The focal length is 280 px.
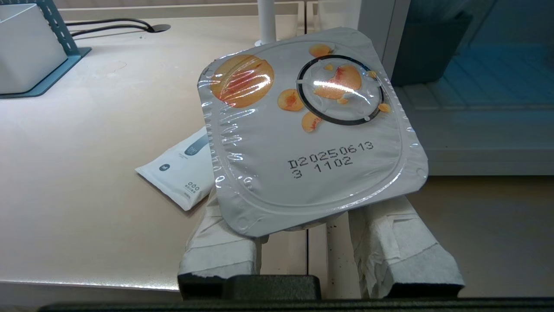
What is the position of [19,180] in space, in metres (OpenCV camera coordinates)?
(-0.306, 0.027, 0.329)

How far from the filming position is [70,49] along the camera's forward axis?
567 millimetres

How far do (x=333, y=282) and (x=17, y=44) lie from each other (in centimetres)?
60.0

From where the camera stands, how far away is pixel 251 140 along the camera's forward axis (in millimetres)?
95

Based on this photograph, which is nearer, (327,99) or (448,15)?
(327,99)

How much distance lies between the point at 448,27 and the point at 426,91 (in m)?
0.070

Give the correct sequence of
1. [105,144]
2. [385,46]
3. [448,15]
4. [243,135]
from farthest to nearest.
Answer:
[105,144], [448,15], [385,46], [243,135]

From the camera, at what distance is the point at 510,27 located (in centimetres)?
38.8

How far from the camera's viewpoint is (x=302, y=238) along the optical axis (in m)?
0.232

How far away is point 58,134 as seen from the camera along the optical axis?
1.281 feet

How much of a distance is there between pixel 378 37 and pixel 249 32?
0.510m

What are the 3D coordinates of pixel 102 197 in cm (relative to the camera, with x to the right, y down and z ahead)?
(-19.1, 4.4, 30.4)

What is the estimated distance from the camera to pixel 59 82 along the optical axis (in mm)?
505

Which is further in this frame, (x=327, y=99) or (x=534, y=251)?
(x=534, y=251)

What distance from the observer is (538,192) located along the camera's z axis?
0.934 ft

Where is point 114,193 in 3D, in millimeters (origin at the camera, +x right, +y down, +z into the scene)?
(-180, 40, 307)

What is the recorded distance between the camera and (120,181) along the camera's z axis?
321 millimetres

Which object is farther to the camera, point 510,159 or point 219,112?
point 510,159

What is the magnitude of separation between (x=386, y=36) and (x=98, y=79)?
20.27 inches

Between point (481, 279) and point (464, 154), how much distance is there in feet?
0.366

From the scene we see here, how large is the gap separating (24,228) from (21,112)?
25.9cm

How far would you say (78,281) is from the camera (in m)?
0.239

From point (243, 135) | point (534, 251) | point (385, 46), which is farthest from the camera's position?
point (534, 251)
